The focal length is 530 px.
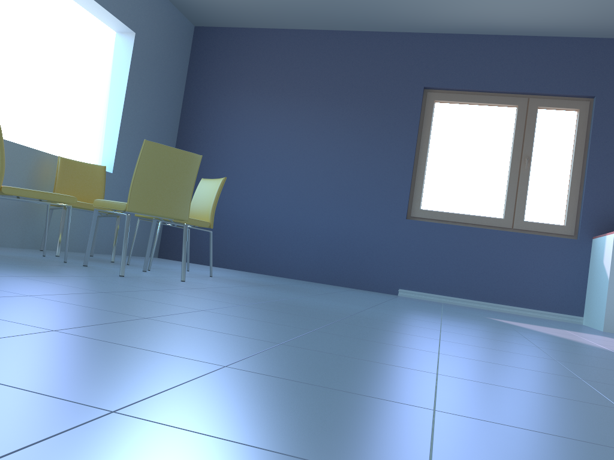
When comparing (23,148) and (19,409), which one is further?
(23,148)

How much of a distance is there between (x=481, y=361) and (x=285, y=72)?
4.37 m

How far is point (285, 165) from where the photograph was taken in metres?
5.29

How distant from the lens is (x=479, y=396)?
107cm

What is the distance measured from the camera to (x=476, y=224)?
4.84 metres

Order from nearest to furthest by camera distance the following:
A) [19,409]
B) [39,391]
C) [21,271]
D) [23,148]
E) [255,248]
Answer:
[19,409] < [39,391] < [21,271] < [23,148] < [255,248]

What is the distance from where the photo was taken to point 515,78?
4.81 meters

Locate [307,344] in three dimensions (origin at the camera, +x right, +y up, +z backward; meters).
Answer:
(0.00, -0.30, -1.41)

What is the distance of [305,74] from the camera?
5.32 metres

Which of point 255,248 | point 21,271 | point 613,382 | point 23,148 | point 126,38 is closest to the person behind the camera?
point 613,382

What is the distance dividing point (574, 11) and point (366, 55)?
1812mm

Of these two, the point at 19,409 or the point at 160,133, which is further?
the point at 160,133

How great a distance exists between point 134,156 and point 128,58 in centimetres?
86

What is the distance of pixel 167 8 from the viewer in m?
5.14

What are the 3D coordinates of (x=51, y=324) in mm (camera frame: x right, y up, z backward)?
(-560, -208, -1165)

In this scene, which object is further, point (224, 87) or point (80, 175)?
point (224, 87)

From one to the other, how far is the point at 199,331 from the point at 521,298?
3929 mm

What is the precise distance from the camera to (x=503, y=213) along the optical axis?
4.78 m

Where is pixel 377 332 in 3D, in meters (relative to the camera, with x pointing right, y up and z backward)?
(0.25, -0.36, -1.89)

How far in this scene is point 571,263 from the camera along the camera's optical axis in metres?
4.56

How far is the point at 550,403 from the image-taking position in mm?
1094

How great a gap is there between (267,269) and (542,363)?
372 cm

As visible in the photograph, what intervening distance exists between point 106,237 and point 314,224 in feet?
6.24
